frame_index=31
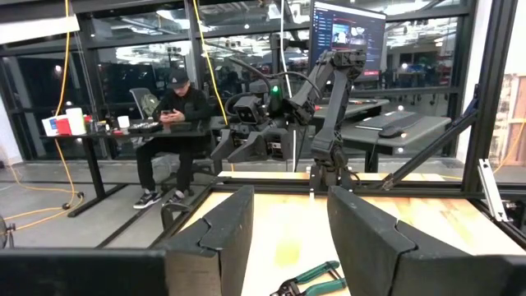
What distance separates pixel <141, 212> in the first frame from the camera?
It's about 8.0 feet away.
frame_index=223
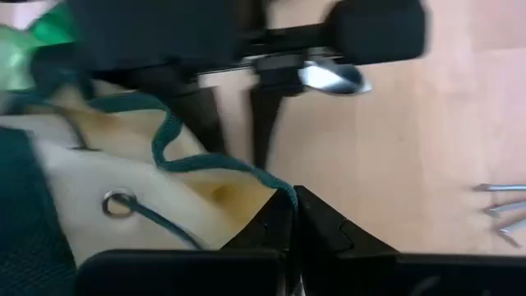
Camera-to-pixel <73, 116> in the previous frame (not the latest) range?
It's 7.3 feet away.
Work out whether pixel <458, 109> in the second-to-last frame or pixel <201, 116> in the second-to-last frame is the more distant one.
Probably pixel <458, 109> in the second-to-last frame.
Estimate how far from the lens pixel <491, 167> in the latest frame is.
About 0.7 feet.
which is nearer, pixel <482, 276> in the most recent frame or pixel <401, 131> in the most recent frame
Pixel <482, 276> in the most recent frame is closest.
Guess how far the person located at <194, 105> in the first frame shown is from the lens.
I'd say 8.7 feet.
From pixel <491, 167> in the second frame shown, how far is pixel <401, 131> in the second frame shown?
Around 0.2 feet, point to point.
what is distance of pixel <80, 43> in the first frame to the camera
That's 11.5 feet.
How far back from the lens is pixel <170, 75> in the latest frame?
The depth is 0.4 feet.
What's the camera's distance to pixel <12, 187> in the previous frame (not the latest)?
I'd say 10.4 feet.
